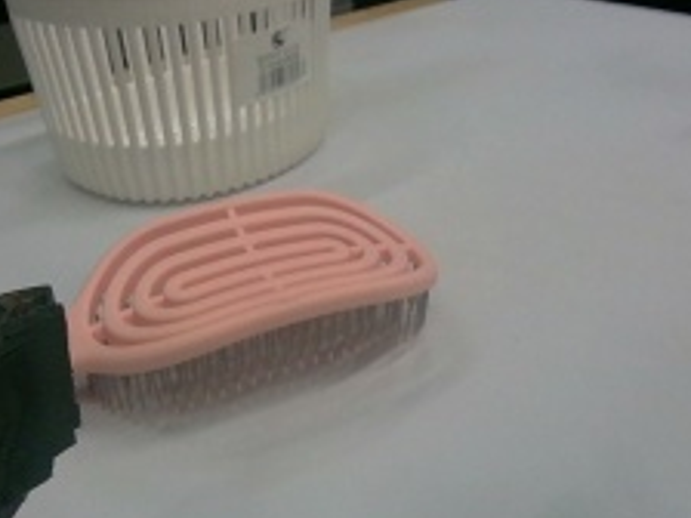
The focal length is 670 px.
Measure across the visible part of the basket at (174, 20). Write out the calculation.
Actual span ≈ 13.7 cm
Edges: (26, 61), (325, 61)
Span in the image = 325 - 26 = 299 px
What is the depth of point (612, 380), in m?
0.212
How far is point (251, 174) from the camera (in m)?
0.322
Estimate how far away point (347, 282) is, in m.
0.197
